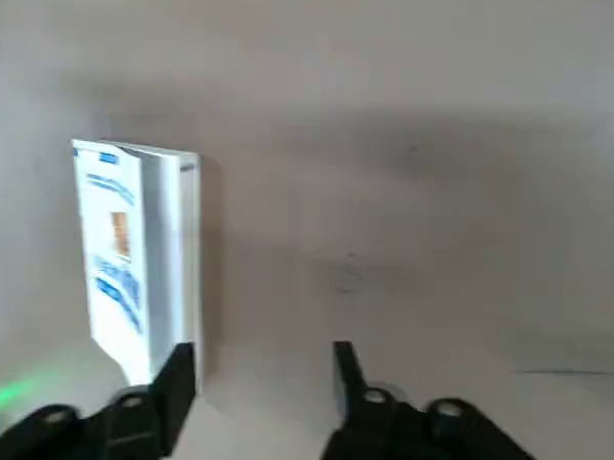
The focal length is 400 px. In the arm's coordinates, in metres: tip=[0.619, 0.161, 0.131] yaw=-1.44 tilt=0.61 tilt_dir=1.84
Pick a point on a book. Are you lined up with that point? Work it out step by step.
Book: at (132, 256)
Going straight down, the gripper lands at: (388, 267)
Offset right in the image ≈ -0.221 m
Offset up in the image ≈ -0.018 m (measured in the arm's xy plane; from this camera angle, the point appears above the landing spot)
Image right, in the arm's axes = (cos(yaw), sin(yaw)) = (cos(-1.44), sin(-1.44)) = (0.130, -0.991)
Image up, in the arm's axes = (-sin(yaw), cos(yaw)) = (0.991, 0.130)
Move = offset right * image right + offset up * image up = -0.221 * (0.130, -0.991) + (-0.018) * (0.991, 0.130) = (-0.047, 0.217) m
Goal = tip + move = (0.619, 0.161) + (-0.047, 0.217) = (0.572, 0.378) m
Length of the move = sqrt((-0.047)^2 + 0.217^2) = 0.222 m
Lined up (within 0.02 m)? 0.222 >= 0.02, so no
